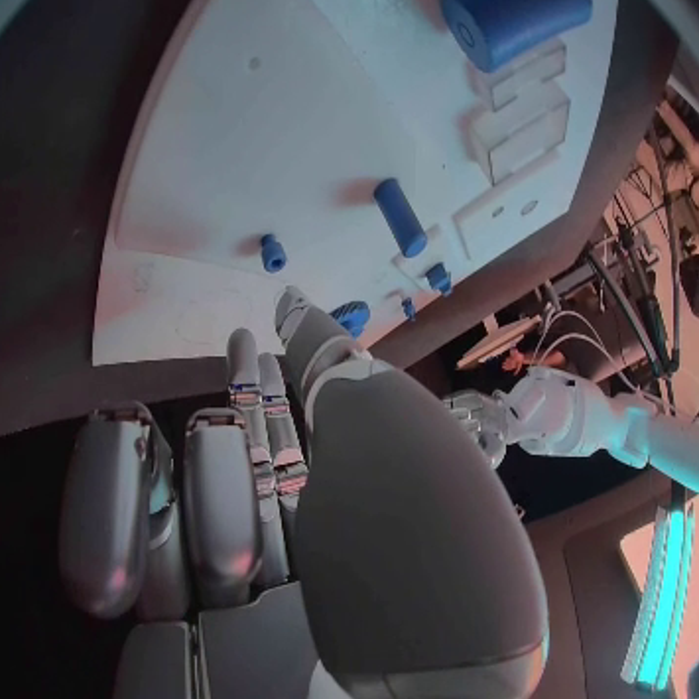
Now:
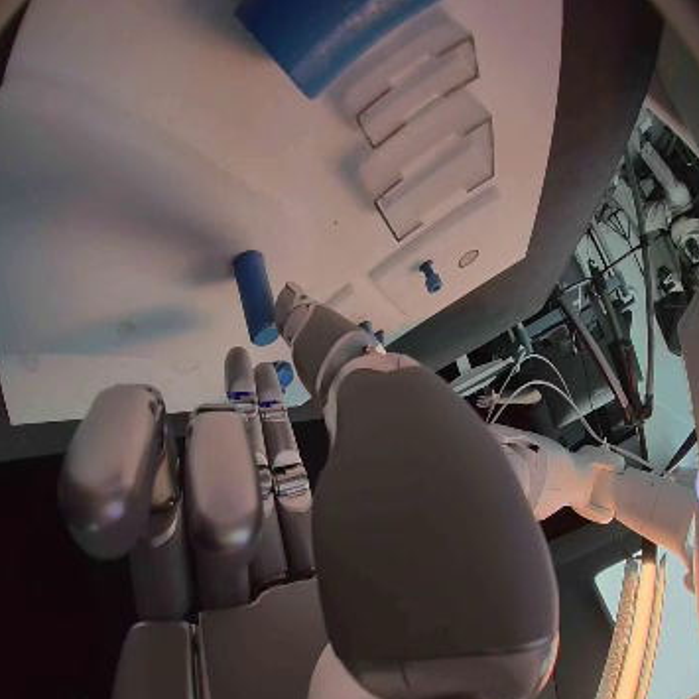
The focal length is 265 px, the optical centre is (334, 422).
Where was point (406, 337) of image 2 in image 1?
[464, 283]
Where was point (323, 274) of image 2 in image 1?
[424, 212]
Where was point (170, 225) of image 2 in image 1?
[335, 141]
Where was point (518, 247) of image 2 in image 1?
[564, 201]
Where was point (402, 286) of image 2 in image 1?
[476, 230]
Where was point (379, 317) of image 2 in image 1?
[450, 260]
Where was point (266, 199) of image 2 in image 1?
[408, 137]
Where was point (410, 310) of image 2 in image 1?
[474, 255]
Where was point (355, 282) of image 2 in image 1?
[441, 223]
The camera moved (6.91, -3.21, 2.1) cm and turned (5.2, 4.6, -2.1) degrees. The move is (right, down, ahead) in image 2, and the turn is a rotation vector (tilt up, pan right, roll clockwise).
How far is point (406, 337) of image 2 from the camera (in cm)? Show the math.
In image 1: (464, 283)
Lens distortion: too large to triangulate
Estimated depth: about 37.2 cm
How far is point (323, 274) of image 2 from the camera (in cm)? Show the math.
In image 1: (424, 212)
Lens distortion: too large to triangulate
Estimated depth: about 17.7 cm
